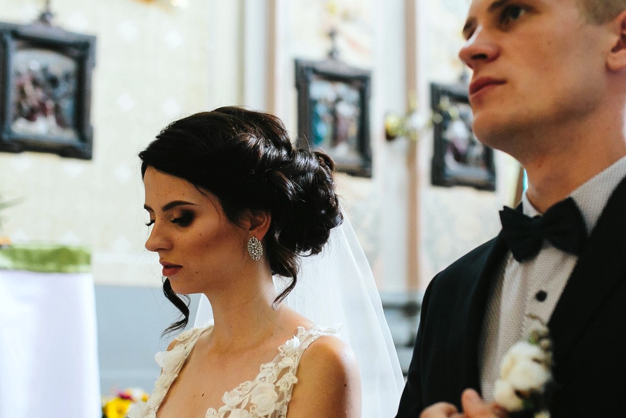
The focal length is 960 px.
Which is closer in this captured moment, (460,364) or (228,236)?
(460,364)

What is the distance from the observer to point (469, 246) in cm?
722

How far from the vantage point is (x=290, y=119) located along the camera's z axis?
656 centimetres

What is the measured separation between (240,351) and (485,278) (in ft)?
3.08

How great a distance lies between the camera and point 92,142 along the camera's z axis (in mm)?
5914

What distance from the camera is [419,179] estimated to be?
7.04m

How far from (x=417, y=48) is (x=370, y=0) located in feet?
1.60

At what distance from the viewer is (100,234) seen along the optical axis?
5.92 meters

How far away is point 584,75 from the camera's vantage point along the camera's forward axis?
4.52 feet

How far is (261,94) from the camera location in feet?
21.5

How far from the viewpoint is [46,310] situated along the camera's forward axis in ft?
12.2

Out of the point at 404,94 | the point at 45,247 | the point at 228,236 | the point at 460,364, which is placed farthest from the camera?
the point at 404,94

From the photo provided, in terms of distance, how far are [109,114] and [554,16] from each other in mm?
4916

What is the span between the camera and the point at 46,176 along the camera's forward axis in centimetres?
574

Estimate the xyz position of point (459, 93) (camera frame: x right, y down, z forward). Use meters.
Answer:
(1.11, -0.88, 7.30)

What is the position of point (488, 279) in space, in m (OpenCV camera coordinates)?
(0.27, 0.11, 1.50)

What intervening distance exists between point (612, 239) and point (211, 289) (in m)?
1.18

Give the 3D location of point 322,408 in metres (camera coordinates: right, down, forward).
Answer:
(0.02, 0.42, 2.05)

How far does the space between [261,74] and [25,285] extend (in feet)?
10.6

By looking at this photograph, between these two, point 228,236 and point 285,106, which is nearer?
point 228,236

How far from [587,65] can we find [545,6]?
104mm

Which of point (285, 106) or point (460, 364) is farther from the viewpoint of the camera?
point (285, 106)

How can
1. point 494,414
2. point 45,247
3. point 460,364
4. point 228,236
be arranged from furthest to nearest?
point 45,247
point 228,236
point 460,364
point 494,414
